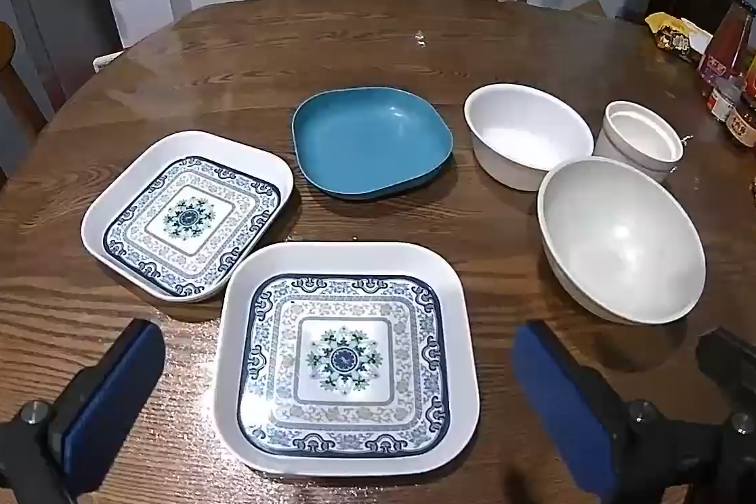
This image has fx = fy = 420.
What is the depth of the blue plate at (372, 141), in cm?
35.9
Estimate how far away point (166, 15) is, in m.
1.260
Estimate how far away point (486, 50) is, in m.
0.507
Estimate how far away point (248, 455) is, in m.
0.195
